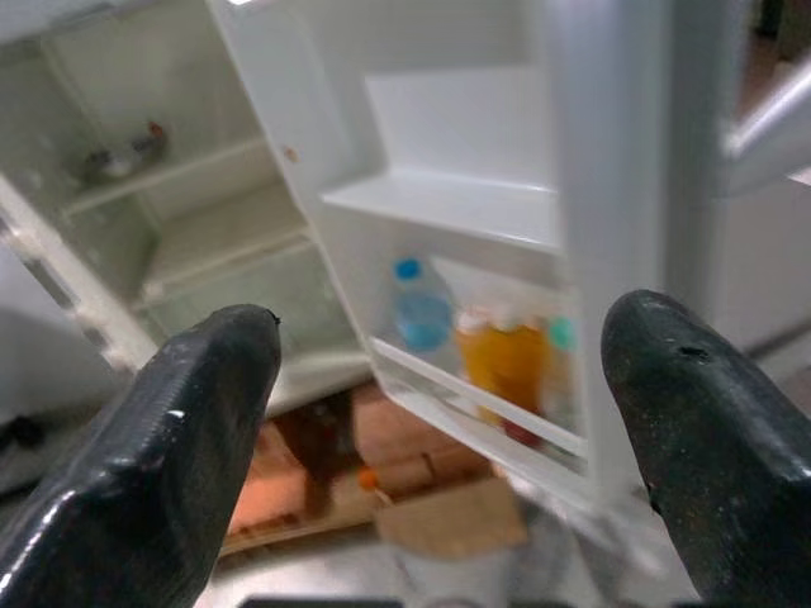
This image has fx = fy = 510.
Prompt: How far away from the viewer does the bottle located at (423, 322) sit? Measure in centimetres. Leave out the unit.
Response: 64.4

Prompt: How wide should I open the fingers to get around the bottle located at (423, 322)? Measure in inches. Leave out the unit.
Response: 2.8

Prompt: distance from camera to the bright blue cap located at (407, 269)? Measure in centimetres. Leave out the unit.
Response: 61.2

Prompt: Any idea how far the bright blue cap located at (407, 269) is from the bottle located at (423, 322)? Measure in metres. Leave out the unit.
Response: 0.075

